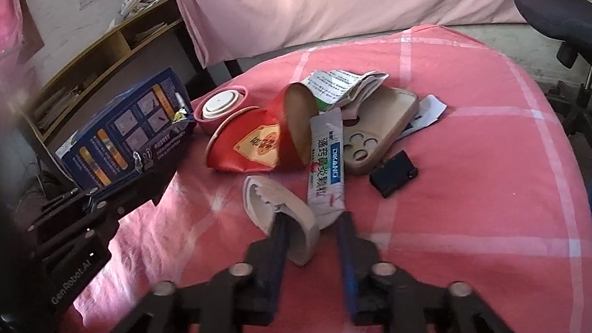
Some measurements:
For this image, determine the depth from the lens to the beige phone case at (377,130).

The camera is 15.7 cm from the beige phone case at (377,130).

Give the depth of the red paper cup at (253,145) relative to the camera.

It's about 17.0 cm away.

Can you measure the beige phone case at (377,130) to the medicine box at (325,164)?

It's about 4.1 cm.

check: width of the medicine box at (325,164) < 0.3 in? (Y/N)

N

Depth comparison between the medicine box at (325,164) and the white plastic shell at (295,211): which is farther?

Probably the medicine box.

